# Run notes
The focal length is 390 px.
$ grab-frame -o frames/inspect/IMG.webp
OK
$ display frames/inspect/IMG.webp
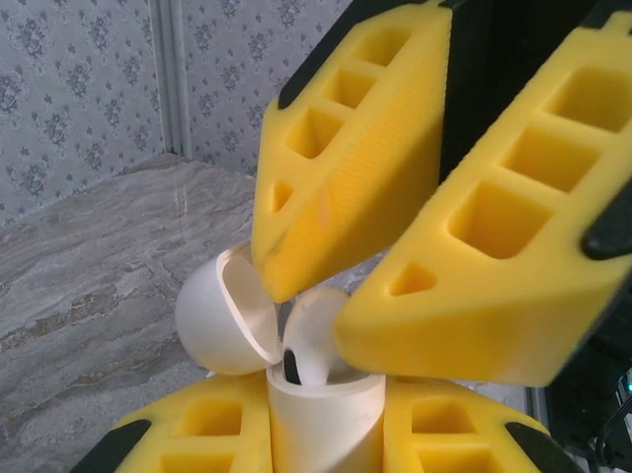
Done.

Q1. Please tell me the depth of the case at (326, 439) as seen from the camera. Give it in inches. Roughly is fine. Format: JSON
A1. {"result_in": 2}

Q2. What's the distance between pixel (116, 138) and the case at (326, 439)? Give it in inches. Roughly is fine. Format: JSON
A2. {"result_in": 30}

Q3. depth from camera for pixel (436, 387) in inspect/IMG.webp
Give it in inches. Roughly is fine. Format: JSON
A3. {"result_in": 3}

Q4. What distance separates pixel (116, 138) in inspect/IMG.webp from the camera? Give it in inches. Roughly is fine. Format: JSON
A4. {"result_in": 28}

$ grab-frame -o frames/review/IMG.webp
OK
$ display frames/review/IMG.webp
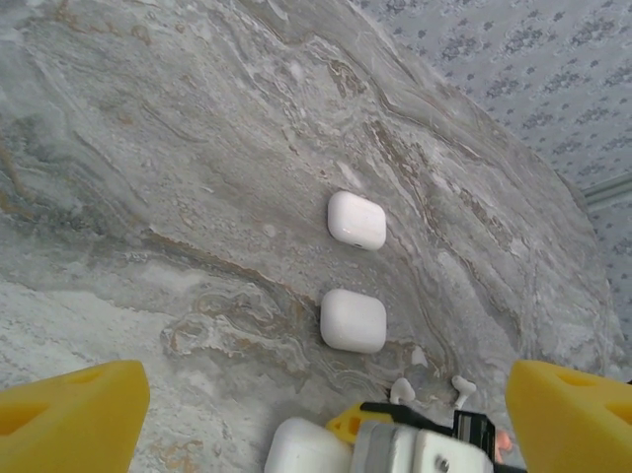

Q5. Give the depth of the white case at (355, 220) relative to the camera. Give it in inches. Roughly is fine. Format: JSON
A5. {"result_in": 13}

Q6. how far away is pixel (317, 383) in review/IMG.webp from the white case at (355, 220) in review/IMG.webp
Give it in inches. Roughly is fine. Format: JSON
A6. {"result_in": 5}

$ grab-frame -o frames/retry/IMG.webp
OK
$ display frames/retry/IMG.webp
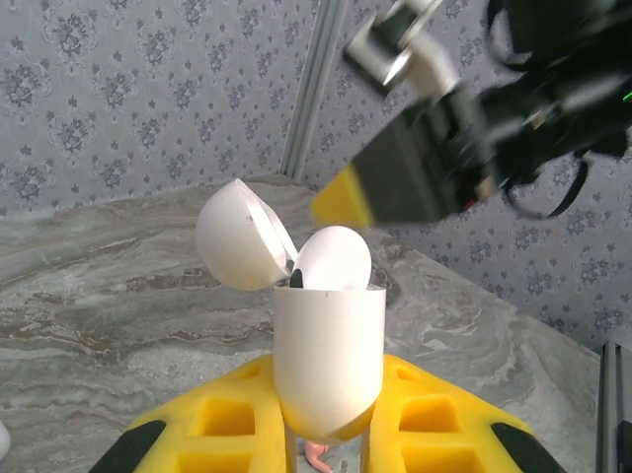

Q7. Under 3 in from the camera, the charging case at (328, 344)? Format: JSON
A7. {"result": true}

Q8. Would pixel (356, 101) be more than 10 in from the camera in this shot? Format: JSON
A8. {"result": true}

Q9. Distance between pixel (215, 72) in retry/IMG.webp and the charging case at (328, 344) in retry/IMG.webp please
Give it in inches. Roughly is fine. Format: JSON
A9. {"result_in": 28}

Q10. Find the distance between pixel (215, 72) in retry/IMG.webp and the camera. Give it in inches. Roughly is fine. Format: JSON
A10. {"result_in": 27}

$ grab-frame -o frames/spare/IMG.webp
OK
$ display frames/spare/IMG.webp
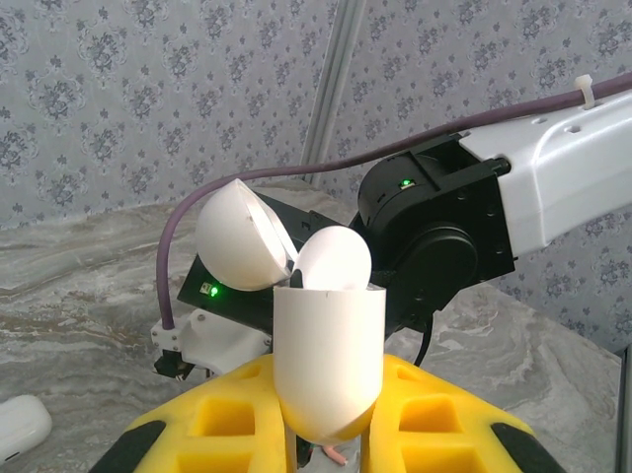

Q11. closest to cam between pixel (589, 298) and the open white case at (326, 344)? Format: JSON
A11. {"result": "open white case at (326, 344)"}

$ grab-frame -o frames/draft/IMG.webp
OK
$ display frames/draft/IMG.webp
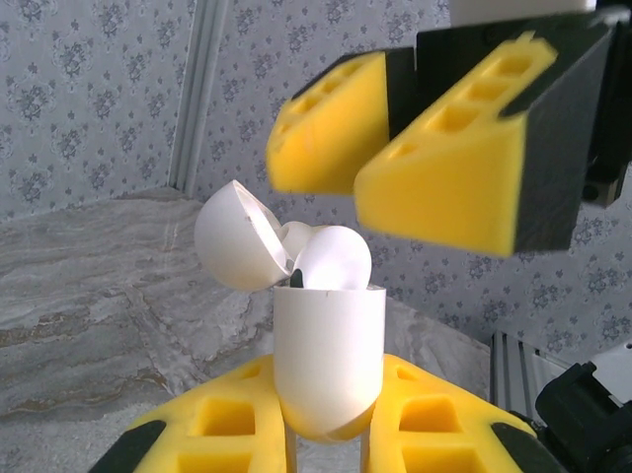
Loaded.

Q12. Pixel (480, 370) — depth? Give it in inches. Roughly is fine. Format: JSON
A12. {"result_in": 23}

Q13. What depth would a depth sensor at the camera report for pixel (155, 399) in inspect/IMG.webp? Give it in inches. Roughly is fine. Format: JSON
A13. {"result_in": 14}

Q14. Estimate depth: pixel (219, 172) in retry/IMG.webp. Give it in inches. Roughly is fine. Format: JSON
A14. {"result_in": 31}

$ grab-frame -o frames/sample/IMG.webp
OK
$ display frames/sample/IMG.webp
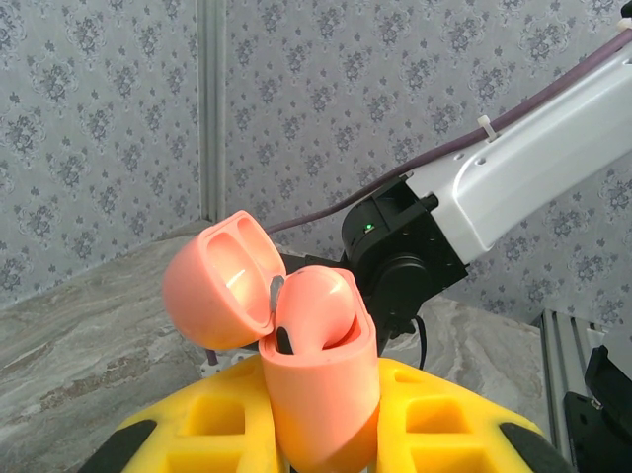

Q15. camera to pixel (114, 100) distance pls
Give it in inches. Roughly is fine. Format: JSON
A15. {"result_in": 25}

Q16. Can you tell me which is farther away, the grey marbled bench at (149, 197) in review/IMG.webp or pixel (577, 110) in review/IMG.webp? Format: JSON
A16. {"result": "pixel (577, 110) in review/IMG.webp"}

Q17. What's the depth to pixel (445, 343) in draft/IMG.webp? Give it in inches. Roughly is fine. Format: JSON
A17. {"result_in": 24}

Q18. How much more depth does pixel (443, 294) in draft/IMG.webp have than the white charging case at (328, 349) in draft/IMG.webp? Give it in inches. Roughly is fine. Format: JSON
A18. {"result_in": 26}

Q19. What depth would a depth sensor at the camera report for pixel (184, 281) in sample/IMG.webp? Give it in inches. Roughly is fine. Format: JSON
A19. {"result_in": 3}

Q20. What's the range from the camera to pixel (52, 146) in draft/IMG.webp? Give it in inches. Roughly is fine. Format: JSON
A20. {"result_in": 23}

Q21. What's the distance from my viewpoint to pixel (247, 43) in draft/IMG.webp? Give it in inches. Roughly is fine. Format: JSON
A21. {"result_in": 27}

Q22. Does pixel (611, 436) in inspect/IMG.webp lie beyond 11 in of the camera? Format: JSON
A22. {"result": true}

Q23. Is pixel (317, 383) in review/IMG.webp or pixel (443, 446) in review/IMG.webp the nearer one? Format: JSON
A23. {"result": "pixel (443, 446) in review/IMG.webp"}

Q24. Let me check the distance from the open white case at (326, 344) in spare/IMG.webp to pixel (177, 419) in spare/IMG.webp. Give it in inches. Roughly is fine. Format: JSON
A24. {"result_in": 1}

